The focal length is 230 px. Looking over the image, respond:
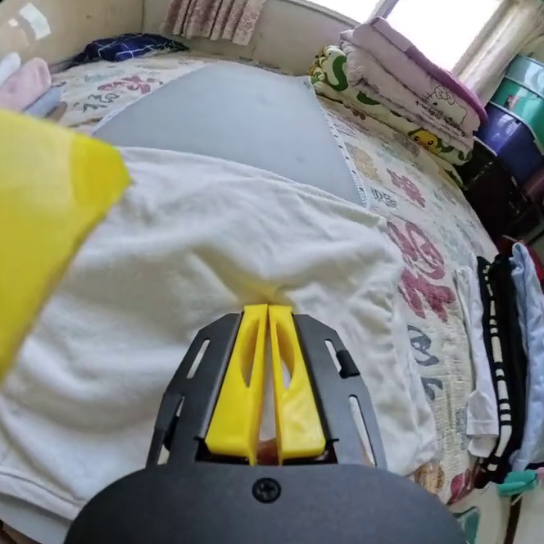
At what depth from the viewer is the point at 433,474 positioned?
0.264 metres

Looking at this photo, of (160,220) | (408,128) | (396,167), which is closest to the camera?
(160,220)

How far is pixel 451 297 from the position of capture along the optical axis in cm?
57.2

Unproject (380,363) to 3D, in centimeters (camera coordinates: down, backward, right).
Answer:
(14.0, -32.5, 17.6)

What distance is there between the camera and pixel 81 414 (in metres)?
0.157

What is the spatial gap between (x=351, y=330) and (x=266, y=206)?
0.770 feet

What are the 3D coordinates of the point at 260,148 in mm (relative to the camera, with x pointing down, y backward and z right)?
(-324, -570, -29)

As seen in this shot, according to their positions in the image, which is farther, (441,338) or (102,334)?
(441,338)

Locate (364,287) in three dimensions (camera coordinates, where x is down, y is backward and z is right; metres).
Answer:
(0.023, -0.375, 0.158)

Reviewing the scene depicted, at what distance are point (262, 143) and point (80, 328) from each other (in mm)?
598

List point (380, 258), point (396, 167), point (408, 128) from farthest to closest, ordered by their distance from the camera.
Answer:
point (408, 128) > point (396, 167) > point (380, 258)

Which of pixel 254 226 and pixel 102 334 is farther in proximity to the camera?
pixel 254 226

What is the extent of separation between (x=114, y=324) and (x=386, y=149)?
4.890ft

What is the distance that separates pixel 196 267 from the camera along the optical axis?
0.261 metres

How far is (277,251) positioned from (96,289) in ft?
0.785

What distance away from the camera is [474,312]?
1.735 feet

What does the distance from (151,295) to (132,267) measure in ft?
0.137

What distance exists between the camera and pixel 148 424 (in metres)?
0.183

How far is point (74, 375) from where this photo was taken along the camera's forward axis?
0.566 feet

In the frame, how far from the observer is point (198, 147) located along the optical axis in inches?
19.18

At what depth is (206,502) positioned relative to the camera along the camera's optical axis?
0.033 metres

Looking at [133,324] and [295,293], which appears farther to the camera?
[295,293]

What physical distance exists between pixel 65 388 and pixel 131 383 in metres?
0.079
